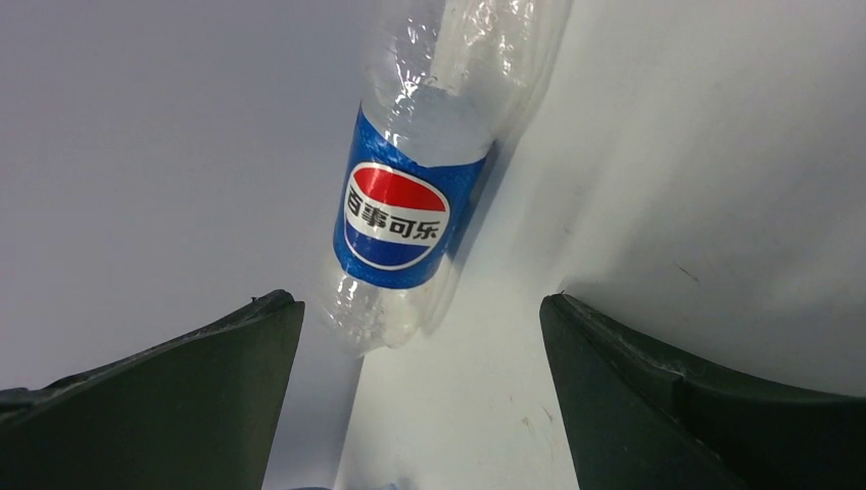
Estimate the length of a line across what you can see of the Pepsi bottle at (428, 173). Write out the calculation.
True size ≈ 5.2 cm
Endpoints: (349, 157), (475, 183)
Size in the image = sqrt((475 - 349)^2 + (183 - 157)^2) = 129 px
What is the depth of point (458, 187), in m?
0.174
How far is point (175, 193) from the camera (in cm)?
24.6
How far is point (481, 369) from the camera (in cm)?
20.8
